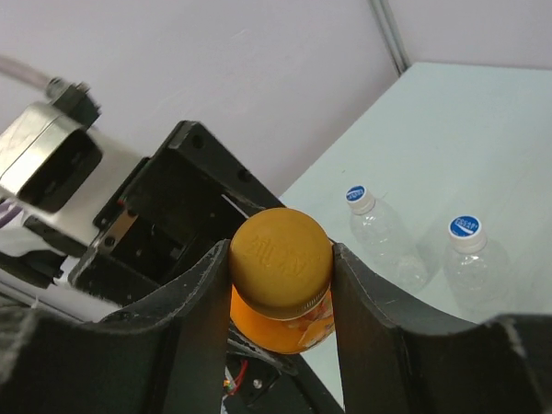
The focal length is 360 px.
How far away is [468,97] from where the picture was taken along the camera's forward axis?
0.737 m

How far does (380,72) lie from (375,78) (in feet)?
0.068

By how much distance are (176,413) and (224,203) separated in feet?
0.538

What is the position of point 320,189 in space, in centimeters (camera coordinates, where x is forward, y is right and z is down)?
(80.7, 10.0, -3.8)

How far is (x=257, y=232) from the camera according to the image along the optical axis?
5.18 inches

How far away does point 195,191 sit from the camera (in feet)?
0.713

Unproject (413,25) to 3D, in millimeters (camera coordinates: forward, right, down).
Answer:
(840, 326, -431)

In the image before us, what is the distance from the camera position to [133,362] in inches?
2.06

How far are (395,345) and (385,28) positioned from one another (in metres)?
0.981

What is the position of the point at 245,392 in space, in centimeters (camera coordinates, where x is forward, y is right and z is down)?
(57.5, -5.0, 29.8)

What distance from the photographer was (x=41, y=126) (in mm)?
154

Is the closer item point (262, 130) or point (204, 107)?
point (204, 107)

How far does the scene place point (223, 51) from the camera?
2.443 ft

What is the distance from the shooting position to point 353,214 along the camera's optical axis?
0.450 m

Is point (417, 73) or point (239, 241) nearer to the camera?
point (239, 241)

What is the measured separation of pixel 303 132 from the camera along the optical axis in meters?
0.911

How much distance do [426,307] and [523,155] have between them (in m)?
0.633

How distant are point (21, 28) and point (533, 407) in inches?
30.16

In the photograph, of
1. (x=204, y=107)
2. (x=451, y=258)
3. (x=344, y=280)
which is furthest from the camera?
(x=204, y=107)

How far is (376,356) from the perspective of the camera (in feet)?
0.245

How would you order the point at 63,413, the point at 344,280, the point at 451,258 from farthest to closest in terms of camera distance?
1. the point at 451,258
2. the point at 344,280
3. the point at 63,413

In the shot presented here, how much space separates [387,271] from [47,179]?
0.460 m

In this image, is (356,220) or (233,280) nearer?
(233,280)
